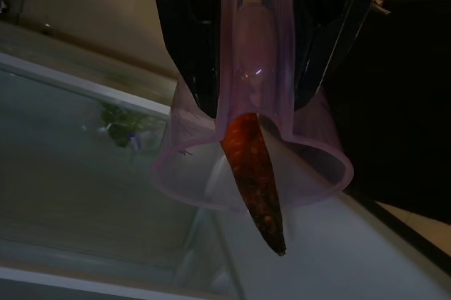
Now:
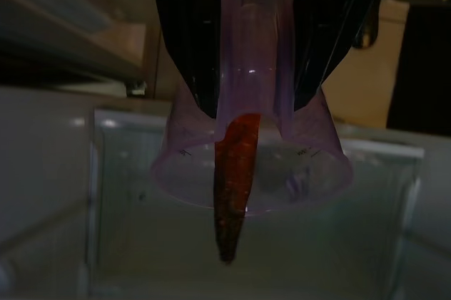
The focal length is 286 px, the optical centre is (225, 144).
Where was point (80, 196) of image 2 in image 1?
out of view
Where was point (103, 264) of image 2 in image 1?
out of view
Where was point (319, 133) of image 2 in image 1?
on the gripper
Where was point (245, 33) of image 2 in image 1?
moved
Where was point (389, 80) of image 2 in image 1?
hidden
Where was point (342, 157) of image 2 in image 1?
on the gripper
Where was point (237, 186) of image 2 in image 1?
moved
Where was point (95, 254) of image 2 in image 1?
out of view
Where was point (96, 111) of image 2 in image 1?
out of view
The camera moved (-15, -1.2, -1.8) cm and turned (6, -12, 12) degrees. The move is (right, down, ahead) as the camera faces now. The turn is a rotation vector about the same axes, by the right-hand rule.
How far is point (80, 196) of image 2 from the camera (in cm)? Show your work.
In image 1: out of view, so can't triangulate
Estimated depth ≈ 38.1 cm
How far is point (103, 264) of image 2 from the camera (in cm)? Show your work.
In image 1: out of view, so can't triangulate
Estimated depth ≈ 46.1 cm
